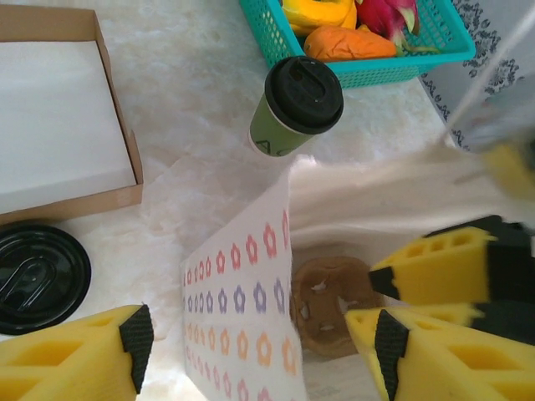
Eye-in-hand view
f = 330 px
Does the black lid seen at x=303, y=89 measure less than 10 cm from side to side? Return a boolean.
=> true
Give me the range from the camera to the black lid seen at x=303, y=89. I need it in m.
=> 0.329 m
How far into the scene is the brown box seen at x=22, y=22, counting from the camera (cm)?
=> 33.9 cm
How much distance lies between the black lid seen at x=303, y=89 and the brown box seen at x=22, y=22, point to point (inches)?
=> 11.8 in
